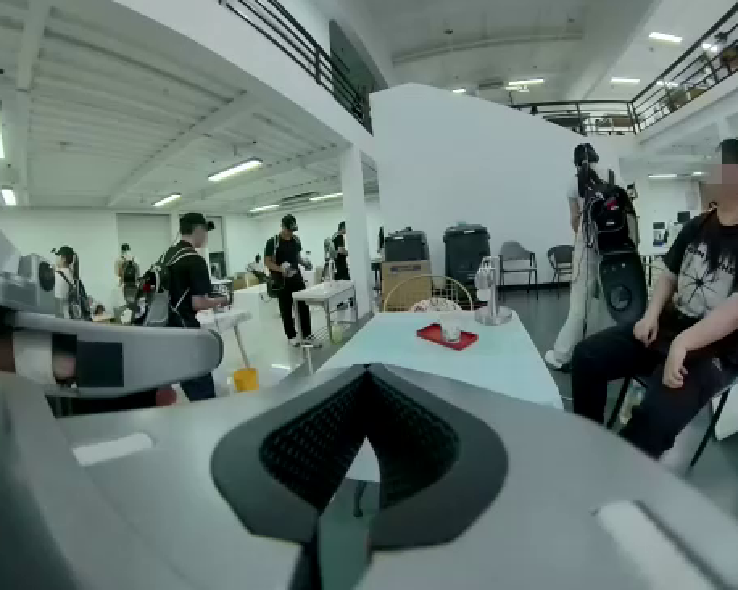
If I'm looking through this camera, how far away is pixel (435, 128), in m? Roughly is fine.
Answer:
3.2 m
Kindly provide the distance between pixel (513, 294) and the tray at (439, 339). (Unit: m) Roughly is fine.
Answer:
2.9 m
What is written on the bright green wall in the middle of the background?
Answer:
The wall in the middle of the background is white, not bright green, and no writing can be seen on it.
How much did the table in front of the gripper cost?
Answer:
The photo can't show the table's price, so I can't tell.
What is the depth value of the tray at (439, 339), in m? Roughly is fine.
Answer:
0.8 m
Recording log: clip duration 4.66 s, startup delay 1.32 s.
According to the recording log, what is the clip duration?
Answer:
4.66 s
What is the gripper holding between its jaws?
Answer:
The gripper doesn't appear to be holding anything.
